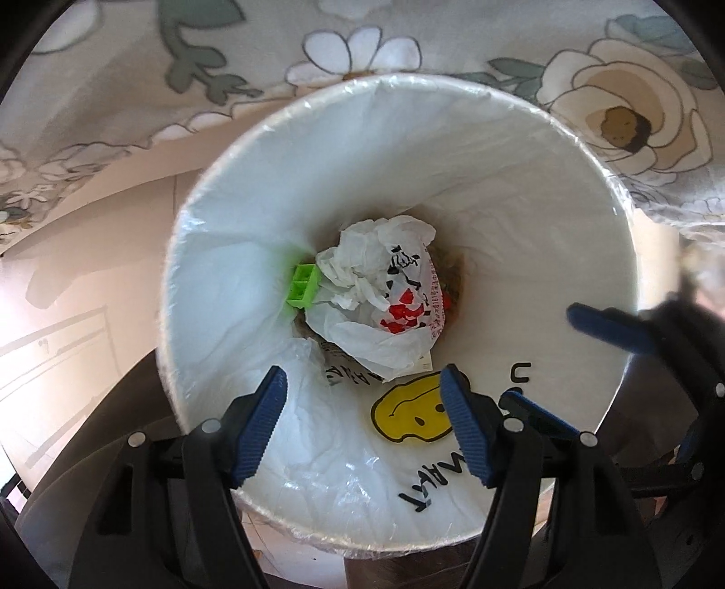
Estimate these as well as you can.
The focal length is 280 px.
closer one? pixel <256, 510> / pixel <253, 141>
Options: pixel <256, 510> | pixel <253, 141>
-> pixel <253, 141>
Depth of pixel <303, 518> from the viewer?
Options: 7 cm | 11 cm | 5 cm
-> 11 cm
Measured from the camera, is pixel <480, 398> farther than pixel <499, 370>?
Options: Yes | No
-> No
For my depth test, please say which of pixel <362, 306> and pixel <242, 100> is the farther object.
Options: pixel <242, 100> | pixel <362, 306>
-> pixel <362, 306>
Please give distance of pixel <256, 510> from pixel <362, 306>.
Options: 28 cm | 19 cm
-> 19 cm
